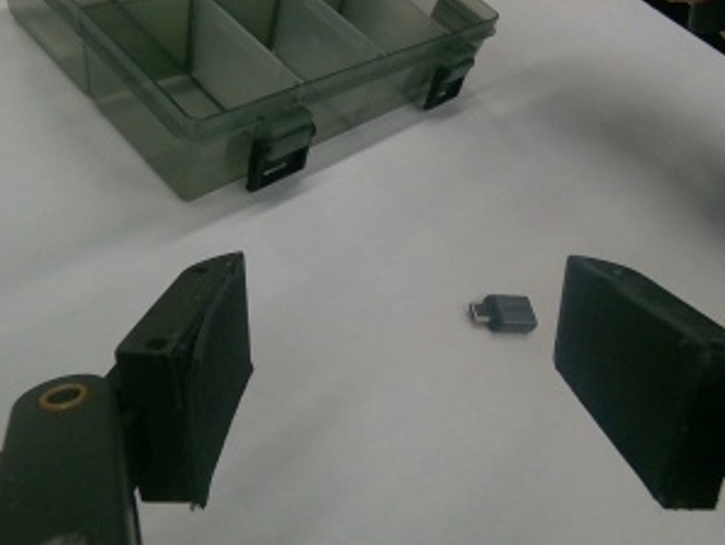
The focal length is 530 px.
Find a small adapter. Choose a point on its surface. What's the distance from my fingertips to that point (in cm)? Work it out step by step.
Where the fingertips would meet: at (397, 294), depth: about 11.2 cm
Small adapter: at (504, 312), depth: about 20.7 cm
Forward = object depth - fingertip depth = 20.7 - 11.2 = 9.5 cm
Right of the fingertips: about 5.1 cm
Down from the fingertips: about 0.9 cm
Straight-line distance = sqrt(forward^2 + right^2 + down^2) = sqrt(9.5^2 + 5.1^2 + 0.9^2) = 10.8 cm
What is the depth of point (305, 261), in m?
0.20
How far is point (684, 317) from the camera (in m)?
0.08
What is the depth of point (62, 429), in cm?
6.3
